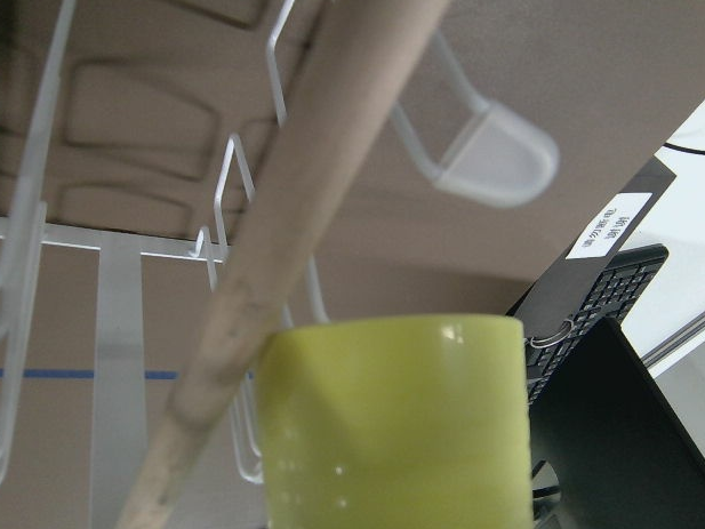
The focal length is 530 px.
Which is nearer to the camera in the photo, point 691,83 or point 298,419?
point 298,419

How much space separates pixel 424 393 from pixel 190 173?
0.688ft

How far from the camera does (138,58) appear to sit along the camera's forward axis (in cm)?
22.5

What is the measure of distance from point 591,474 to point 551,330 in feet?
0.545

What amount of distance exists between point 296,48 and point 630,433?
1.325 feet

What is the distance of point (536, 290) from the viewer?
531 millimetres

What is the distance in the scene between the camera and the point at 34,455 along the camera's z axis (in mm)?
423

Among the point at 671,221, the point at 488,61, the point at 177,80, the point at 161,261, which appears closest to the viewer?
the point at 177,80

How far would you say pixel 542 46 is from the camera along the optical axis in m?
0.279

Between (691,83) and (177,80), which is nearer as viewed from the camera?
(177,80)

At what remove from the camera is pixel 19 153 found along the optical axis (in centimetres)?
24.0

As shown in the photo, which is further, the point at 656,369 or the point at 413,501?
the point at 656,369

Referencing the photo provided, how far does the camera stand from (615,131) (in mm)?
343

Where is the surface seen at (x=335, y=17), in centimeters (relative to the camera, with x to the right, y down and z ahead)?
(-0.2, -3.1, 6.6)

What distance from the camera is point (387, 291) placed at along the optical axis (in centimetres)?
39.9

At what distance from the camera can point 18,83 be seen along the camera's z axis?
0.218 metres

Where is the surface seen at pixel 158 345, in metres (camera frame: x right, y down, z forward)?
(-0.135, 0.057, 0.368)

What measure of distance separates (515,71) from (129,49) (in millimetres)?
194

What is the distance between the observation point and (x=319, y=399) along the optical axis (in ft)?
0.351

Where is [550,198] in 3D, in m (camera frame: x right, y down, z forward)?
(0.139, -0.047, 0.373)

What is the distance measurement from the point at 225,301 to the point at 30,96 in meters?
0.190

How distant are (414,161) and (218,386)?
23.0cm

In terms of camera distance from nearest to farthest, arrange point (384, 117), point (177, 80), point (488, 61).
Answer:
point (384, 117) → point (177, 80) → point (488, 61)
